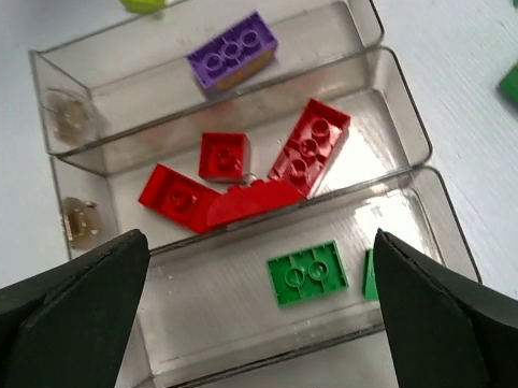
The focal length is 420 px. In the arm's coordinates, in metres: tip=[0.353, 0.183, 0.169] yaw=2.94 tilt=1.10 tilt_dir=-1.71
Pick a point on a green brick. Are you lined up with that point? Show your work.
Green brick: pixel (304, 274)
Going straight down, the gripper lands at: (292, 260)
Offset right in the image: about 0.009 m
Offset up in the image: about -0.008 m
Image right, in the arm's axes = (cos(yaw), sin(yaw)) = (cos(2.94), sin(2.94)) = (-0.980, 0.200)
Image up, in the arm's axes = (-sin(yaw), cos(yaw)) = (-0.200, -0.980)
Move = offset right * image right + offset up * image up = 0.009 * (-0.980, 0.200) + (-0.008) * (-0.200, -0.980) = (-0.007, 0.010) m
New position = tip + move = (0.353, 0.183) + (-0.007, 0.010) = (0.346, 0.193) m
Length of the move = sqrt((-0.007)^2 + 0.010^2) = 0.012 m
Lined up (within 0.02 m)? 0.012 < 0.02, so yes
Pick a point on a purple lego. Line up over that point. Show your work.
Purple lego: pixel (232, 56)
Going straight down, the gripper lands at: (292, 260)
Offset right in the image: about -0.047 m
Offset up in the image: about 0.154 m
Image right, in the arm's axes = (cos(yaw), sin(yaw)) = (cos(2.94), sin(2.94)) = (-0.980, 0.200)
Image up, in the arm's axes = (-sin(yaw), cos(yaw)) = (-0.200, -0.980)
Move = offset right * image right + offset up * image up = -0.047 * (-0.980, 0.200) + 0.154 * (-0.200, -0.980) = (0.015, -0.160) m
New position = tip + move = (0.353, 0.183) + (0.015, -0.160) = (0.368, 0.023) m
Length of the move = sqrt(0.015^2 + (-0.160)^2) = 0.161 m
Lined up already (within 0.02 m)? 0.161 >= 0.02, so no
